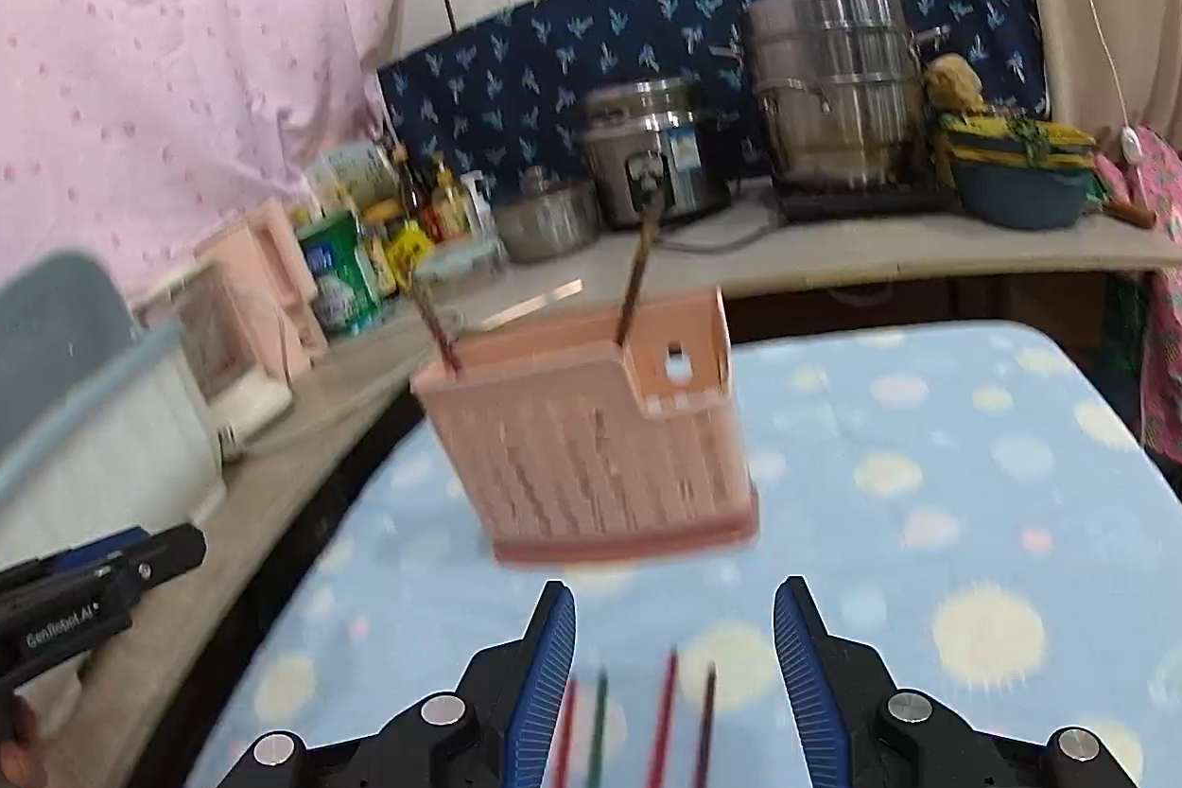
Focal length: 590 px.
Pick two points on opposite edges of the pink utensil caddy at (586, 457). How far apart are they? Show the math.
Physical span ≈ 15.9 cm
Opposite edges: (561, 315), (604, 560)
Apparent span = √((604 - 561)² + (560 - 315)²) = 249 px
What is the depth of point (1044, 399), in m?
0.41
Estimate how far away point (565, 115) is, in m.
1.10
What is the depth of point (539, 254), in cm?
94.0
